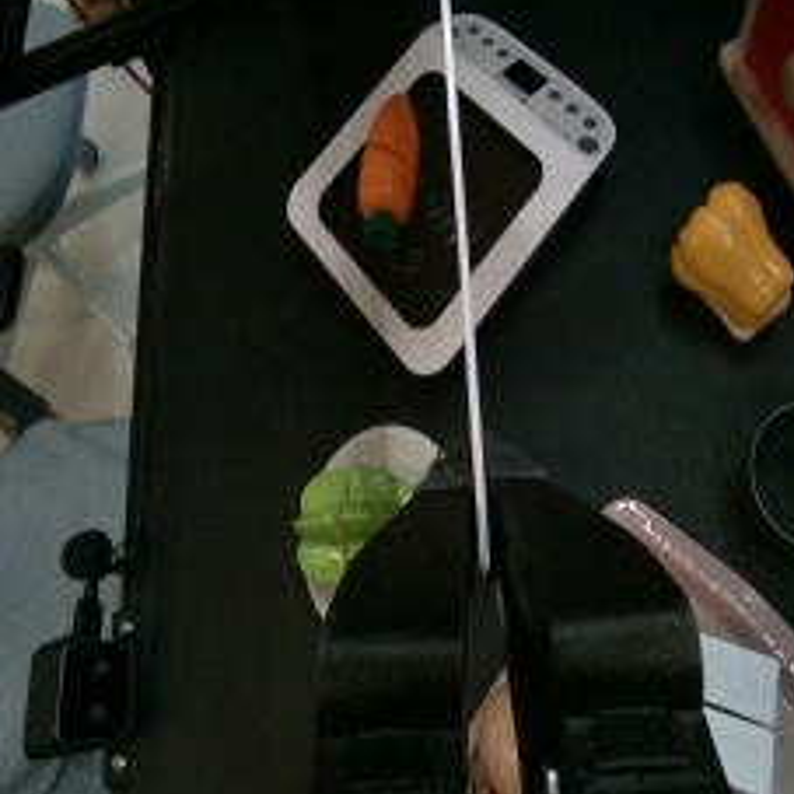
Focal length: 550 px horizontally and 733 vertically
1. Not the length, the width: how wide is the carrot (cm)?
3.1 centimetres.
